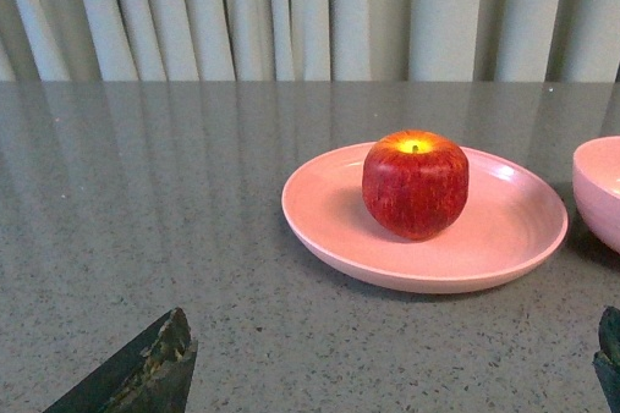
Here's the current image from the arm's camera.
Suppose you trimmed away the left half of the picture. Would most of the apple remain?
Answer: yes
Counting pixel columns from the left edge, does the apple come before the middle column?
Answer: no
